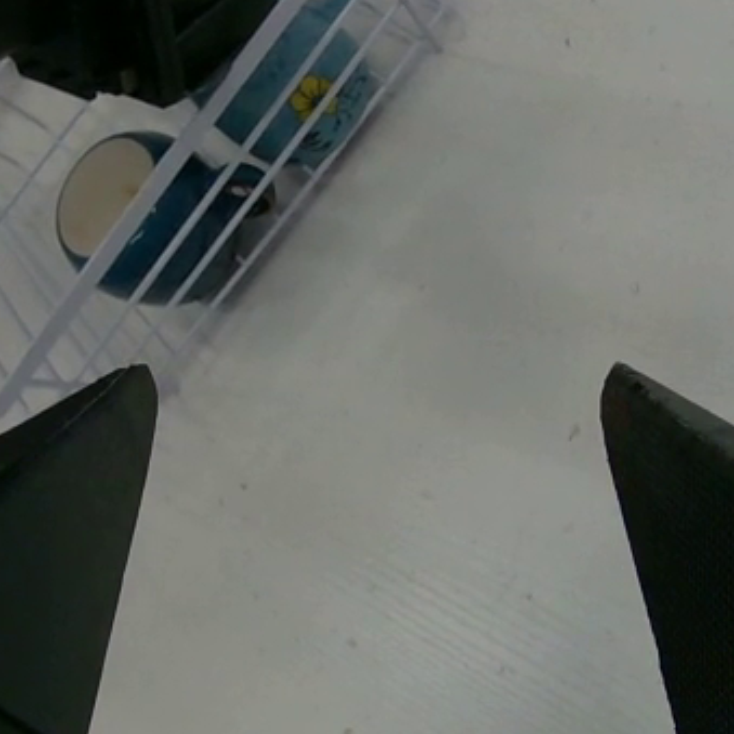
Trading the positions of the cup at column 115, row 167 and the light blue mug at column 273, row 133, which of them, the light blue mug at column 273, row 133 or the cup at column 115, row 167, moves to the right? the cup
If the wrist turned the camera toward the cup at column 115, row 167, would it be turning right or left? left
